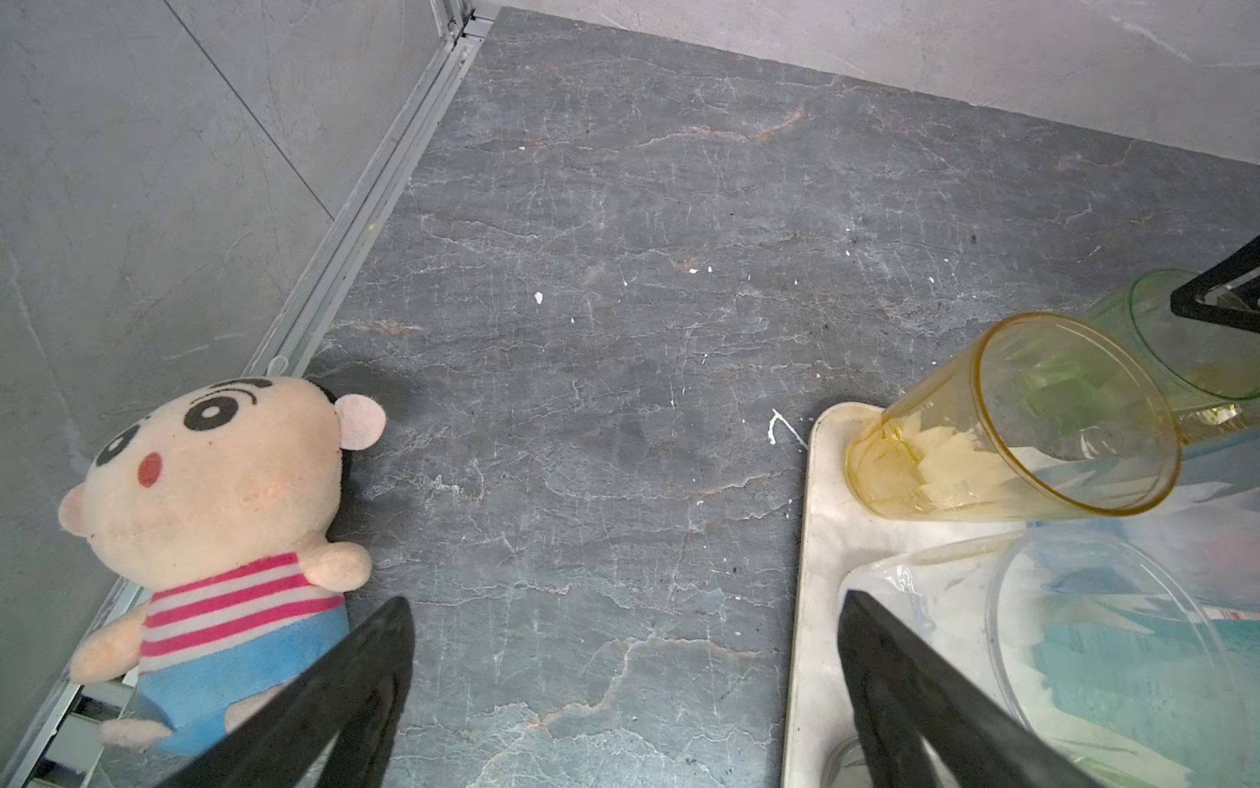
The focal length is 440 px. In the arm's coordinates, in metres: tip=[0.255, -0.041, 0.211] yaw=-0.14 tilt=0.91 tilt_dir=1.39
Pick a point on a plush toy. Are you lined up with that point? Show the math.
Plush toy: pixel (207, 499)
Going straight down, the gripper lands at: (613, 607)
Error right in the image: about -0.194 m
Error up in the image: about 0.045 m
Image right, in the arm's axes = (cos(yaw), sin(yaw)) = (cos(-0.14), sin(-0.14)) = (0.990, -0.140)
Image up, in the arm's axes = (-sin(yaw), cos(yaw)) = (0.140, 0.990)
Move = error right * image right + error up * image up = -0.194 * (0.990, -0.140) + 0.045 * (0.140, 0.990) = (-0.186, 0.072) m
Target = tip + move = (0.255, -0.041) + (-0.186, 0.072) = (0.069, 0.031) m
Length of the move = sqrt((-0.186)^2 + 0.072^2) = 0.199 m
Lined up (within 0.02 m)? 0.199 >= 0.02, so no
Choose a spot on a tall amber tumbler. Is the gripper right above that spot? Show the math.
Tall amber tumbler: pixel (1034, 431)
Going straight down, the gripper lands at: (613, 607)
Error right in the image: about 0.217 m
Error up in the image: about 0.078 m
Image right, in the arm's axes = (cos(yaw), sin(yaw)) = (cos(-0.14), sin(-0.14)) = (0.990, -0.140)
Image up, in the arm's axes = (-sin(yaw), cos(yaw)) = (0.140, 0.990)
Move = error right * image right + error up * image up = 0.217 * (0.990, -0.140) + 0.078 * (0.140, 0.990) = (0.226, 0.047) m
Target = tip + move = (0.255, -0.041) + (0.226, 0.047) = (0.481, 0.006) m
Length of the move = sqrt(0.226^2 + 0.047^2) = 0.231 m
Lined up (within 0.02 m)? 0.231 >= 0.02, so no
